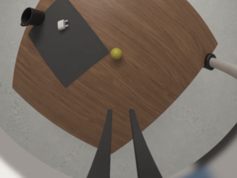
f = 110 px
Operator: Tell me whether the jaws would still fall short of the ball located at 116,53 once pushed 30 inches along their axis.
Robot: No.
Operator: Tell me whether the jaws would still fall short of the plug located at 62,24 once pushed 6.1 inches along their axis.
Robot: Yes.
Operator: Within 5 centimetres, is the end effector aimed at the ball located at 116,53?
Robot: Yes.
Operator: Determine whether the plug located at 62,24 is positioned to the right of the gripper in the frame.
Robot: No.
